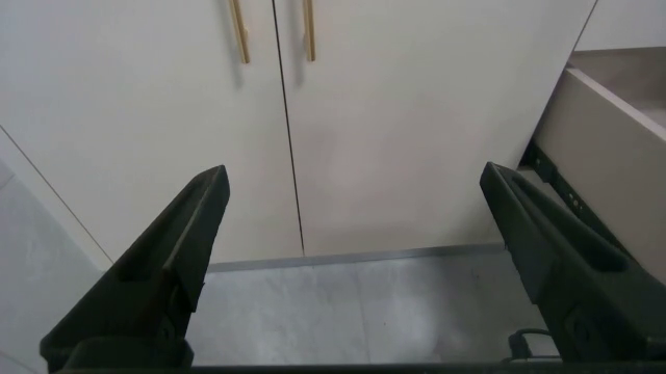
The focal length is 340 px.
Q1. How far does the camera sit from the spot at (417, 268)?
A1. 88.2 centimetres

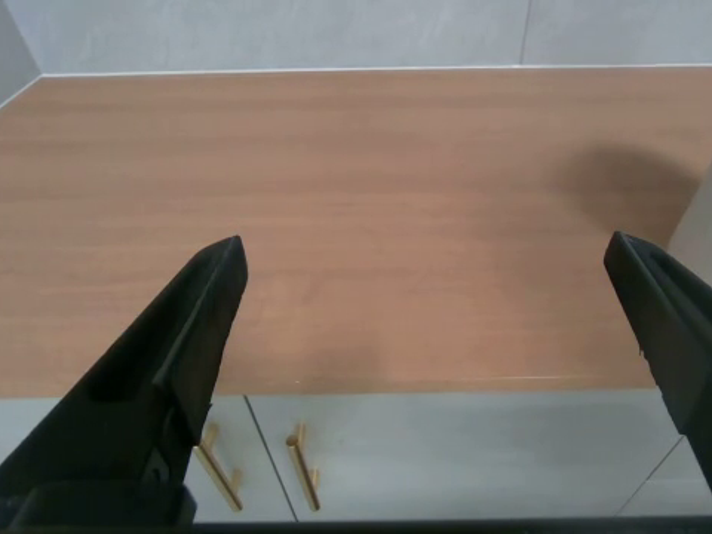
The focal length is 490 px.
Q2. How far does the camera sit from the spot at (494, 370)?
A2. 36.0 centimetres

